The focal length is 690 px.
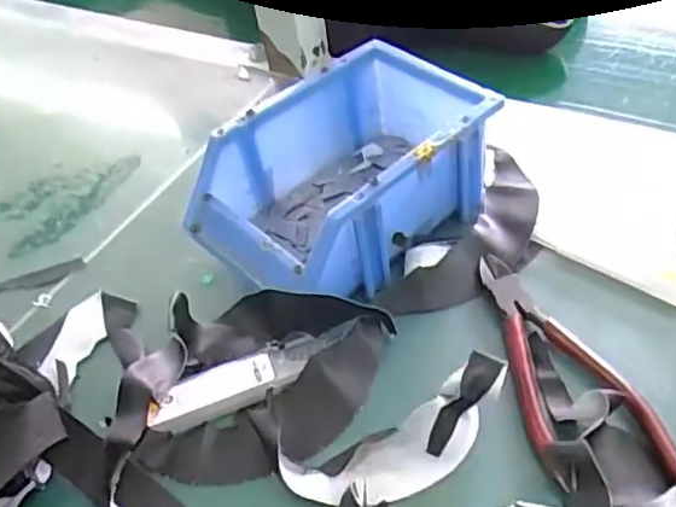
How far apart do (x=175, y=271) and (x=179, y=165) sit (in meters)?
0.115

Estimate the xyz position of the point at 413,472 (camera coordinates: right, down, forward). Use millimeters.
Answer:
(37, 107, 338)

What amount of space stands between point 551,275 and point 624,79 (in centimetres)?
26.8

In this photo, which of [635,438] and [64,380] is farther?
[64,380]

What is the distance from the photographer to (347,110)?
495 mm

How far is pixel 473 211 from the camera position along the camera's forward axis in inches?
17.69

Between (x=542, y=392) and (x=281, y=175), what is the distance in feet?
0.756

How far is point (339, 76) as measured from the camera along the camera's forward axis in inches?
18.75

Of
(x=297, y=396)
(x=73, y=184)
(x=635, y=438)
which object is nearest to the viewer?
(x=635, y=438)

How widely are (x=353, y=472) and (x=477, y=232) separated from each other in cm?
16.9

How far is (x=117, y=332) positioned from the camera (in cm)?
43.6

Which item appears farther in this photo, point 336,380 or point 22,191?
point 22,191

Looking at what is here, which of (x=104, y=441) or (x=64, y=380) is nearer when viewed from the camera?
(x=104, y=441)

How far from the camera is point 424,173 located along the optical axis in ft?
1.350

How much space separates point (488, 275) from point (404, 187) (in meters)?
0.075

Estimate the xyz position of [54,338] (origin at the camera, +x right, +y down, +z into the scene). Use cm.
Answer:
(-17.2, 5.2, 43.3)

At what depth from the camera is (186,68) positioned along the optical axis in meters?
0.641

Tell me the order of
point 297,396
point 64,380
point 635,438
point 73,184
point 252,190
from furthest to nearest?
point 73,184, point 252,190, point 64,380, point 297,396, point 635,438

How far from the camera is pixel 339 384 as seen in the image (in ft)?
1.239

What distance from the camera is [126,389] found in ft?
1.265

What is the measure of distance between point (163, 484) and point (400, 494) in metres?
0.118

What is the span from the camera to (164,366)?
391 mm

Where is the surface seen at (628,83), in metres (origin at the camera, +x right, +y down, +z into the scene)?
(0.248, -0.145, 0.581)
